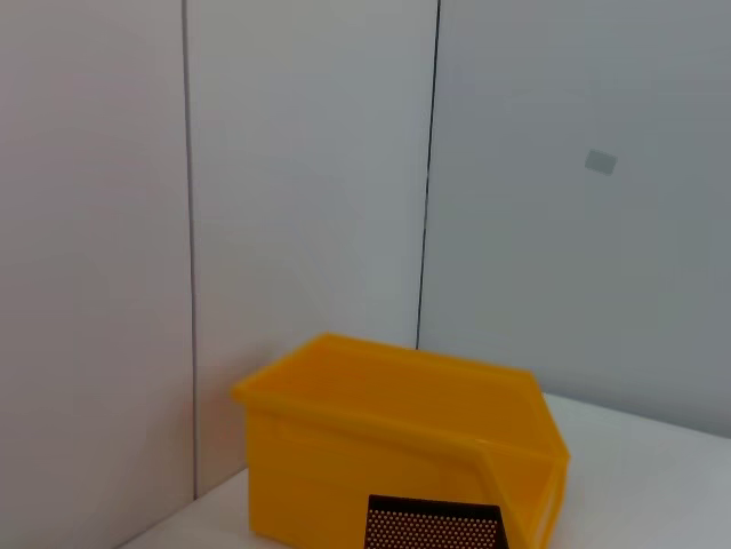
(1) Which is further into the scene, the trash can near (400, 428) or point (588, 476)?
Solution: point (588, 476)
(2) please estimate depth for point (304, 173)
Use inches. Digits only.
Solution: 23.5
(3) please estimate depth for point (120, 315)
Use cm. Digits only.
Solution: 45.8
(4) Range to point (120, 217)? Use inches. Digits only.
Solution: 17.4
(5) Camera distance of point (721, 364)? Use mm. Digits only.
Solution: 734
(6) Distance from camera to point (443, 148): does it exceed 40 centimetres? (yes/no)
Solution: yes
